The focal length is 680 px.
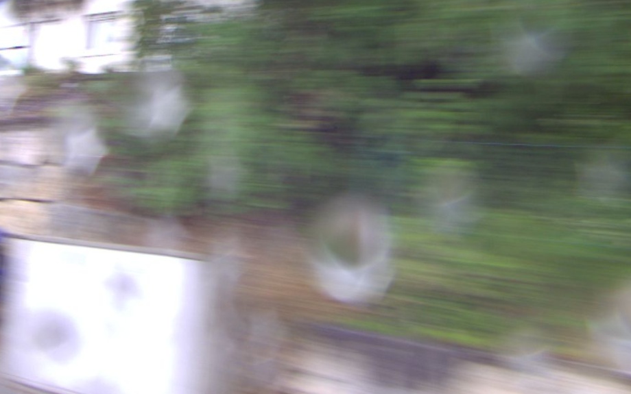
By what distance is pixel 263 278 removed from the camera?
5714 millimetres

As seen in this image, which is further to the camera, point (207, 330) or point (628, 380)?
point (207, 330)

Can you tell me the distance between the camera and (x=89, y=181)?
24.7 feet

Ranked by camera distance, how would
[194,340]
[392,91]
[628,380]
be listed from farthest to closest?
[392,91] > [194,340] > [628,380]

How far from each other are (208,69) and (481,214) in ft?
8.96

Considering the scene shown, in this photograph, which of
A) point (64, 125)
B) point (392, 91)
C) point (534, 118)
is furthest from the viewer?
point (64, 125)

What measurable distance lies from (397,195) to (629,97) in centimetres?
211

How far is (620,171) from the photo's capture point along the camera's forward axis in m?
5.29

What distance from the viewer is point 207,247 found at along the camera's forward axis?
6401 mm

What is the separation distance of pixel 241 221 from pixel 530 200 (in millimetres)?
2610

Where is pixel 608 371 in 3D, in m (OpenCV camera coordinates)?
(1.57, 0.91, 3.80)

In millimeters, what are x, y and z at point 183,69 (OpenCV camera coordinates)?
(-1207, -1112, 6130)

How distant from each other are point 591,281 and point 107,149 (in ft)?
16.4

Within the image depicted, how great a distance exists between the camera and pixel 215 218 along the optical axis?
6573 millimetres

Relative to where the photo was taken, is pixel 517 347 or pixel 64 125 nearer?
pixel 517 347

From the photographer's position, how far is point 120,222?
6.67m

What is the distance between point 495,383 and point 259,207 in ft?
10.5

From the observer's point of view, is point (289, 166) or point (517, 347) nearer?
point (517, 347)

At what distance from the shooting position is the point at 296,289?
5613 mm

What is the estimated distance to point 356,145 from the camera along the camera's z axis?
20.8ft

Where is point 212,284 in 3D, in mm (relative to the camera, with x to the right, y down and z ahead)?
(-725, 587, 4687)

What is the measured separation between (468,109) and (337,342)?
6330 millimetres

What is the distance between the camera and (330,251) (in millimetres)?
5801
